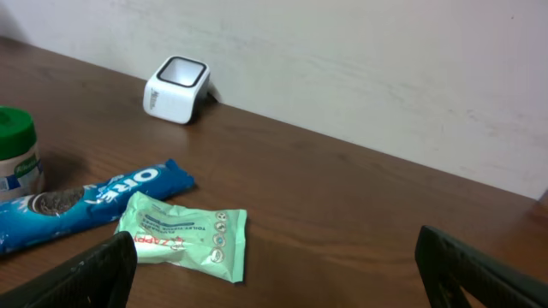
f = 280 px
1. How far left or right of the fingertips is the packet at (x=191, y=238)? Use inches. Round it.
Left by 3 in
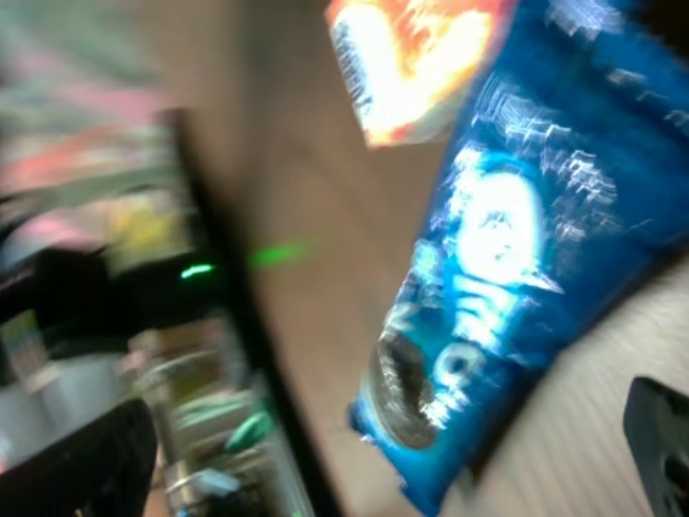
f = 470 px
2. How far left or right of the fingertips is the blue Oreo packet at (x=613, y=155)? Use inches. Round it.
Right by 2 in
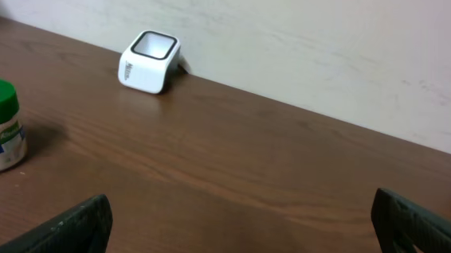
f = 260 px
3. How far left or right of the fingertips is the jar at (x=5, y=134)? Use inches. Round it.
Left by 9 in
